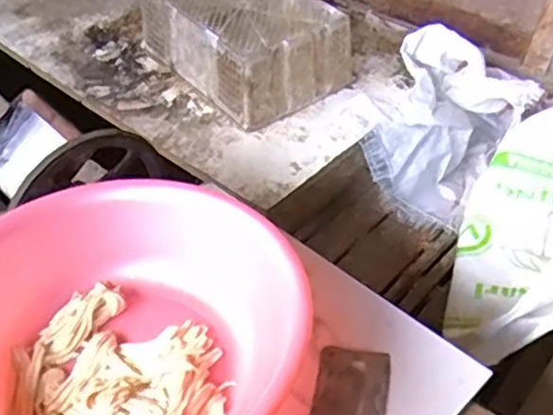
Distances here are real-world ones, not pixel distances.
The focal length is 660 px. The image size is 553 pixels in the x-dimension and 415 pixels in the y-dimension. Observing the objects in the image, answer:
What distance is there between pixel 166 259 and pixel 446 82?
38.98 inches

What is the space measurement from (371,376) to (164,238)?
1.014 feet

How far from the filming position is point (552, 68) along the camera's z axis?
1.671m

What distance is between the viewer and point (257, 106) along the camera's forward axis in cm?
145.3

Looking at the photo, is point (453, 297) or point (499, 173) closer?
point (453, 297)

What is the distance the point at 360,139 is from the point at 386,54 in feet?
1.177

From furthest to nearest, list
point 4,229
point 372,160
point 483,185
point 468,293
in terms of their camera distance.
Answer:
point 372,160
point 483,185
point 468,293
point 4,229

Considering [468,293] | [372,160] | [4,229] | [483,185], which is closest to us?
[4,229]

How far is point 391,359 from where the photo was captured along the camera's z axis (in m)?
0.775

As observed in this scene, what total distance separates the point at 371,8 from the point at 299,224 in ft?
2.592

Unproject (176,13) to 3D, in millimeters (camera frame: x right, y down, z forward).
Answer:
(-238, -461, 1568)

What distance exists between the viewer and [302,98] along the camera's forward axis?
1.564 meters

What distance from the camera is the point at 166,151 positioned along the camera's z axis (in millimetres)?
1420

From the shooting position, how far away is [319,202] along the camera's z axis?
1512mm

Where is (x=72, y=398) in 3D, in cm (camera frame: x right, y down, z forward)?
(-22.0, 20.6, 70.7)

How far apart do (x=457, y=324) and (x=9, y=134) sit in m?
0.811

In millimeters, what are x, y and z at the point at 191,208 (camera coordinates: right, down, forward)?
(-107, 1, 830)

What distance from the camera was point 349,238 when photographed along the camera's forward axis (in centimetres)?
146.4

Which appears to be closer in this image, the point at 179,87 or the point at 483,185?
the point at 483,185

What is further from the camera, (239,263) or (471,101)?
(471,101)

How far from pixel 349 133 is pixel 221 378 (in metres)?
0.824

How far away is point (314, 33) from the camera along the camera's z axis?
148.0 cm

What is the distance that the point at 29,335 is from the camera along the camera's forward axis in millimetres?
795
